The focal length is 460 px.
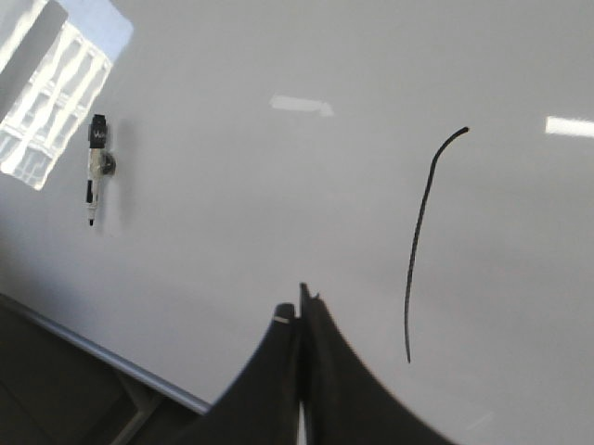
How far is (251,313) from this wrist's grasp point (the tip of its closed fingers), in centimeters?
39.4

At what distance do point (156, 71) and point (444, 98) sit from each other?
0.332 meters

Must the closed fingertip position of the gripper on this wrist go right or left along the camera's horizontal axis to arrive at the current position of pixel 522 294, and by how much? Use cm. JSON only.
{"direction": "right", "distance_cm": 17.4}

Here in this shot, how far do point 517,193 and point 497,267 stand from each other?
0.198 ft

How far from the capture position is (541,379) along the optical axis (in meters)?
0.357

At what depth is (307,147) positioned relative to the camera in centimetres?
44.4

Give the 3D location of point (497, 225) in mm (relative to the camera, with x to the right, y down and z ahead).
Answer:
(160, 11, 362)

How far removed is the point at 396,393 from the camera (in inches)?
16.67

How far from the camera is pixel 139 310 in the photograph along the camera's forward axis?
0.589 metres

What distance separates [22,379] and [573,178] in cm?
106.7

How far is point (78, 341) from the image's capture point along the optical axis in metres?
0.657

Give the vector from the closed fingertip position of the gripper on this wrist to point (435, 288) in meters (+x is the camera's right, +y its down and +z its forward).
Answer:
(0.118, 0.034, 0.276)

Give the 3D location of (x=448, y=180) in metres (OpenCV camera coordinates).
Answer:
(0.127, -0.026, 0.378)

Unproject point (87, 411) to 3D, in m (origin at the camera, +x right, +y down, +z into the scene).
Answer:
(-0.497, 0.481, 1.113)

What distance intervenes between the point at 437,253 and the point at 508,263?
54 mm

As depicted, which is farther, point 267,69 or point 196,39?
point 196,39

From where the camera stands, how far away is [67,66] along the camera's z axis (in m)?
0.612

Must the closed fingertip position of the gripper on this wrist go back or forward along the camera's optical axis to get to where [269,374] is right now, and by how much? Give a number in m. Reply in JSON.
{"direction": "back", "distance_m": 0.036}

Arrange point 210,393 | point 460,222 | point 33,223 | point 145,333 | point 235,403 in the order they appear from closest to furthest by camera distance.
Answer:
point 235,403 < point 460,222 < point 210,393 < point 145,333 < point 33,223

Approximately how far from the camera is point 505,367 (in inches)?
14.59

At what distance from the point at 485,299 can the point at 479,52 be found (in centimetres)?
19.6

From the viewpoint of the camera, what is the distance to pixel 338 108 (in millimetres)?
423

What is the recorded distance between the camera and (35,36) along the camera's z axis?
63.9cm

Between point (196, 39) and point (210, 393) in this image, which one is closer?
point (196, 39)

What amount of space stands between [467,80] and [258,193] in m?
0.225

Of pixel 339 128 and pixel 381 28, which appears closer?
pixel 381 28

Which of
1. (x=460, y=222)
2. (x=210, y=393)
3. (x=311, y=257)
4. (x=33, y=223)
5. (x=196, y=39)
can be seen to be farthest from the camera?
(x=33, y=223)
